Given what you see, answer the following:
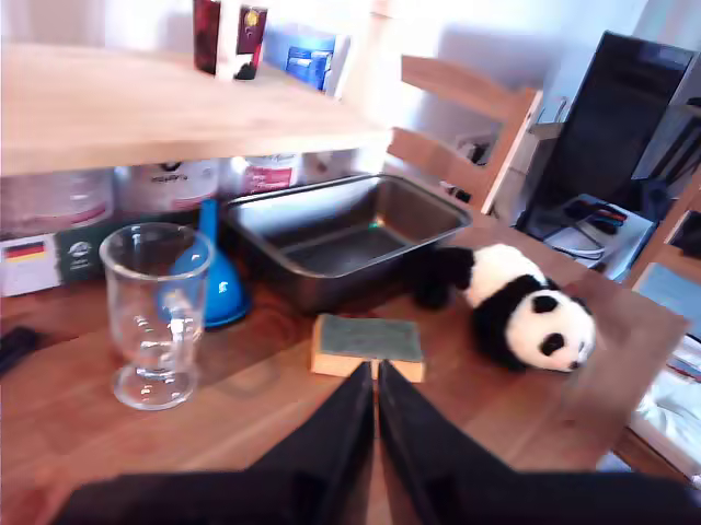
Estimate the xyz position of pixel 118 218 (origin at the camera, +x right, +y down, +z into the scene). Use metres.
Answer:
(-0.214, -0.048, 0.436)

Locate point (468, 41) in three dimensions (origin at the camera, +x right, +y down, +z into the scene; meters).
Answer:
(0.255, -0.563, 1.208)

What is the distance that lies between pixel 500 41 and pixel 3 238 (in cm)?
124.2

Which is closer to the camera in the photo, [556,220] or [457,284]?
[457,284]

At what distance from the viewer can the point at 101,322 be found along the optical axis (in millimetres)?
399

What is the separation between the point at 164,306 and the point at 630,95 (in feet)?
4.951

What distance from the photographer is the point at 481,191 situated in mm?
867

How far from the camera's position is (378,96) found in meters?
0.585

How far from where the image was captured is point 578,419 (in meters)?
0.427

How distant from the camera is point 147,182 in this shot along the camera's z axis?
1.429ft

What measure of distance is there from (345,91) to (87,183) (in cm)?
31.9

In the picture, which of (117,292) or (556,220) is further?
(556,220)

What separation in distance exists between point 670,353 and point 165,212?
0.547 meters

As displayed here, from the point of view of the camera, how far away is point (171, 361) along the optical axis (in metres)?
0.332

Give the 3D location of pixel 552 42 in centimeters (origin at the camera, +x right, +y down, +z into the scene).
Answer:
(55.2, -67.3, 145.1)

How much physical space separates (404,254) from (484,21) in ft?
3.210

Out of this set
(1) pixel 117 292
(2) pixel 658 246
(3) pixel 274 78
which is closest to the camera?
(1) pixel 117 292

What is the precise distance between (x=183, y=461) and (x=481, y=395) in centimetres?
24.2

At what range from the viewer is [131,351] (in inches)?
12.68

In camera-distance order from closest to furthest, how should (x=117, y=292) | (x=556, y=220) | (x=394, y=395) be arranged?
1. (x=394, y=395)
2. (x=117, y=292)
3. (x=556, y=220)

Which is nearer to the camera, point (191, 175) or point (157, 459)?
point (157, 459)

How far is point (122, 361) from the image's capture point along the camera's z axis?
369 mm

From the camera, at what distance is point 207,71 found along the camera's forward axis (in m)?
0.553
